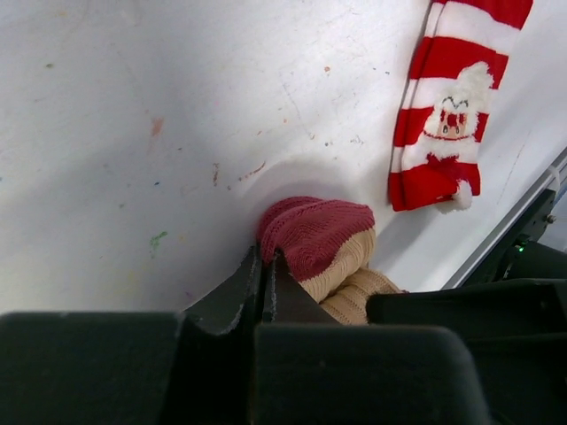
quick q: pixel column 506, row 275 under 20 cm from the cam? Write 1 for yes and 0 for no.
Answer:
0
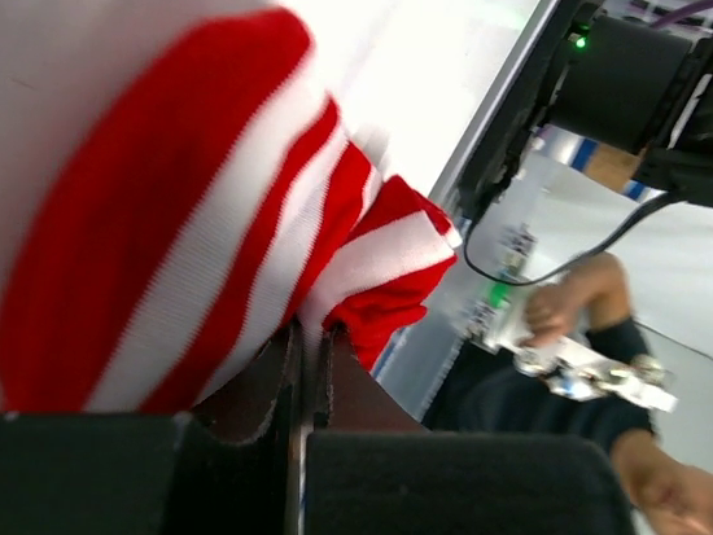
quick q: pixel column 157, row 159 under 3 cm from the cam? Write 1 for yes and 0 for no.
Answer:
0
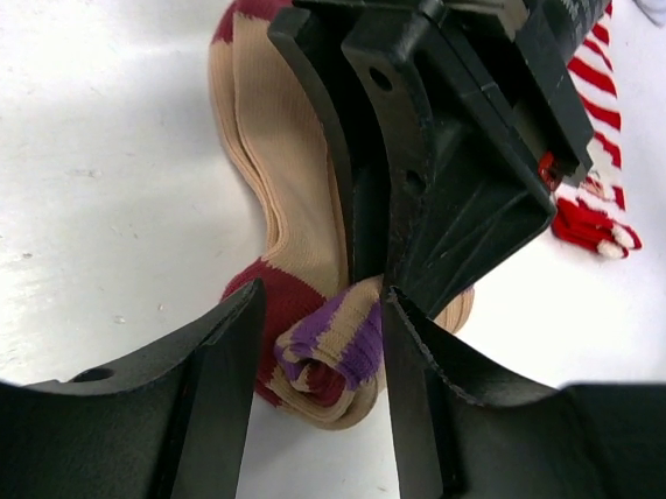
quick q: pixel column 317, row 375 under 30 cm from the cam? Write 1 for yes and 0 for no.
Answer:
1
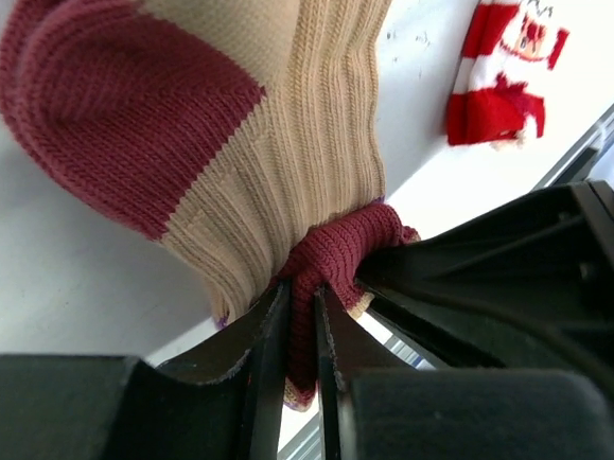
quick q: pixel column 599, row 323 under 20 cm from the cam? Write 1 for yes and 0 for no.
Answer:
1
